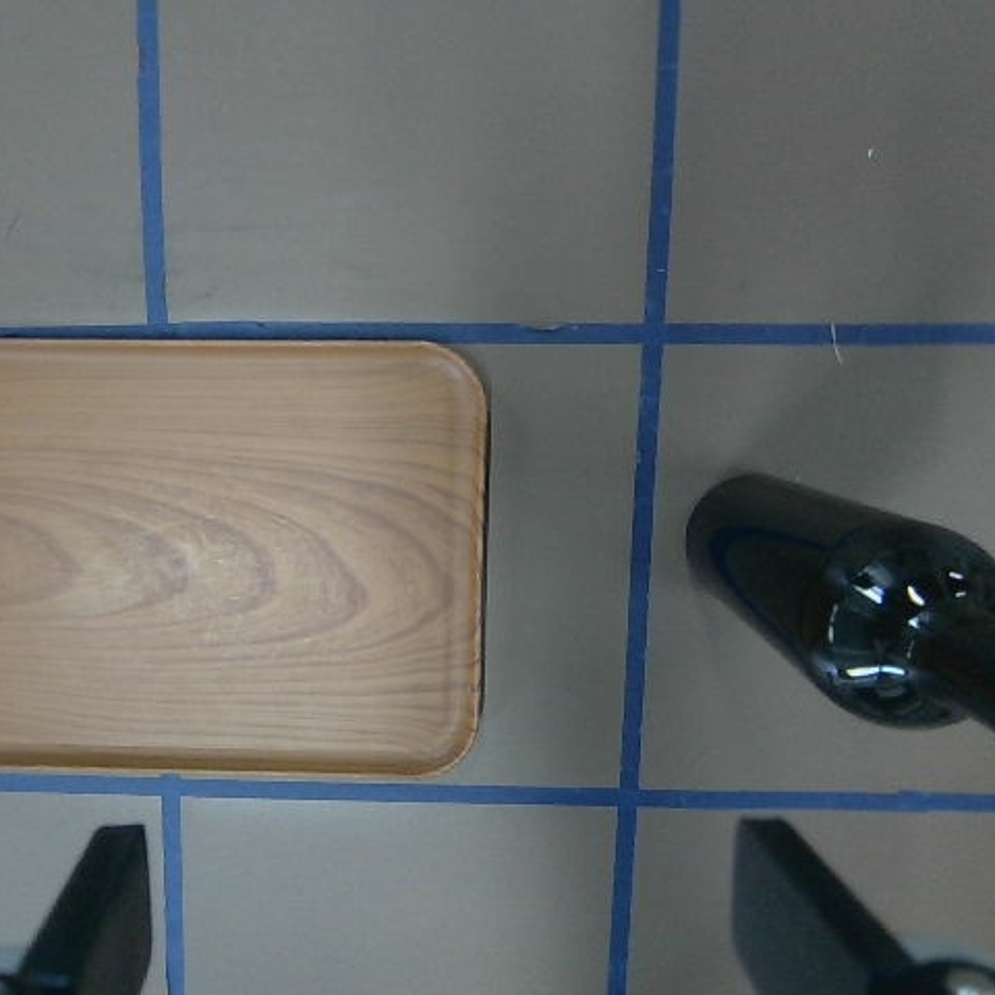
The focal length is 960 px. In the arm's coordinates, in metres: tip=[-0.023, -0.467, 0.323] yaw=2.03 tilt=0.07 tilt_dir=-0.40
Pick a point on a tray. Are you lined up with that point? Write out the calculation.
Tray: pixel (162, 554)
Going straight down, the gripper lands at: (417, 518)
Offset right in the picture ≈ -0.131 m
Offset up in the picture ≈ -0.018 m
Picture right, in the arm's axes = (cos(yaw), sin(yaw)) = (cos(2.03), sin(2.03)) = (-0.443, 0.896)
Picture up, in the arm's axes = (-sin(yaw), cos(yaw)) = (-0.896, -0.443)
Move = offset right × picture right + offset up × picture up = -0.131 × (-0.443, 0.896) + (-0.018) × (-0.896, -0.443) = (0.074, -0.109) m
New position = tip + move = (-0.023, -0.467) + (0.074, -0.109) = (0.051, -0.576) m
Length of the move = √(0.074² + (-0.109)²) = 0.132 m
Lined up (within 0.02 m)? 0.132 ≥ 0.02, so no
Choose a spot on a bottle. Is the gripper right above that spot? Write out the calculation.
Bottle: pixel (890, 610)
Going straight down, the gripper lands at: (417, 518)
Offset right in the picture ≈ 0.154 m
Offset up in the picture ≈ -0.004 m
Picture right, in the arm's axes = (cos(yaw), sin(yaw)) = (cos(2.03), sin(2.03)) = (-0.443, 0.896)
Picture up, in the arm's axes = (-sin(yaw), cos(yaw)) = (-0.896, -0.443)
Move = offset right × picture right + offset up × picture up = 0.154 × (-0.443, 0.896) + (-0.004) × (-0.896, -0.443) = (-0.065, 0.140) m
New position = tip + move = (-0.023, -0.467) + (-0.065, 0.140) = (-0.088, -0.327) m
Length of the move = √((-0.065)² + 0.140²) = 0.154 m
Lined up (within 0.02 m)? 0.154 ≥ 0.02, so no
